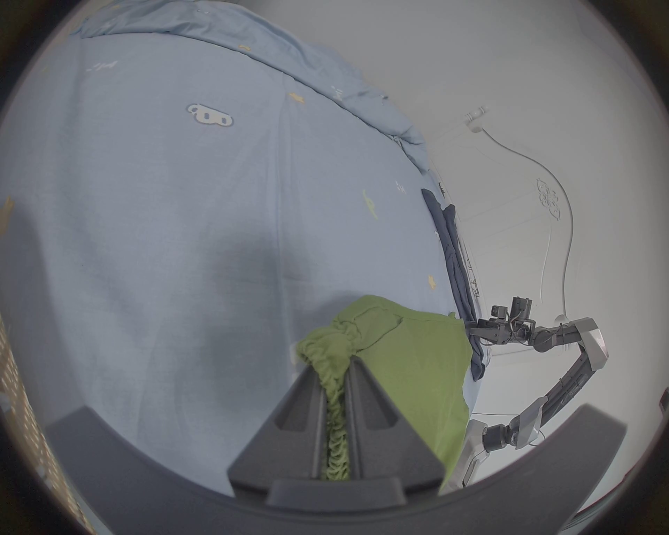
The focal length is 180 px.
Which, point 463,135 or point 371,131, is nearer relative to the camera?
point 371,131

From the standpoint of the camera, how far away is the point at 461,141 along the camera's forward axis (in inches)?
32.66

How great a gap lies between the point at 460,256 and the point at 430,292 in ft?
1.495

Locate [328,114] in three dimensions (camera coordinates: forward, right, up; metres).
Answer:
(0.294, -0.015, 0.304)

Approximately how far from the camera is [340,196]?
22.4 cm

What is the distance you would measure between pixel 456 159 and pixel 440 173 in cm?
14.0

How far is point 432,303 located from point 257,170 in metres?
0.356

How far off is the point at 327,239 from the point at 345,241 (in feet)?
0.088

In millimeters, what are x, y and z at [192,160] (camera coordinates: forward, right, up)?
(108, -115, 86)

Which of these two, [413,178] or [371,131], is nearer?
[371,131]

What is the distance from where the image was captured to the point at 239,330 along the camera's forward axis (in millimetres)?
104

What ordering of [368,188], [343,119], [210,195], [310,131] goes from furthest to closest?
[343,119] > [368,188] > [310,131] > [210,195]

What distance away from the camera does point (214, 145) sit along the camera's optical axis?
12.4 cm

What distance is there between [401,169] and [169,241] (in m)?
0.586

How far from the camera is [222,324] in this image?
0.321ft

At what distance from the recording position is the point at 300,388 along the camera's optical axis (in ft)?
0.224

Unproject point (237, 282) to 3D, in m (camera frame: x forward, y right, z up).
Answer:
(0.112, -0.066, -0.010)

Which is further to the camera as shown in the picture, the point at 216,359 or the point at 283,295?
the point at 283,295

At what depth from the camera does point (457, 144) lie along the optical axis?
853 millimetres

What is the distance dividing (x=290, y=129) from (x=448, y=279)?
51.9cm

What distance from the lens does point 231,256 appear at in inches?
4.50

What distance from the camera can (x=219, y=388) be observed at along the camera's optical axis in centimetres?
8.4

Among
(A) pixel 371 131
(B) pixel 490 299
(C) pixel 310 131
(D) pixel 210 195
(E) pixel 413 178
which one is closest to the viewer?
(D) pixel 210 195
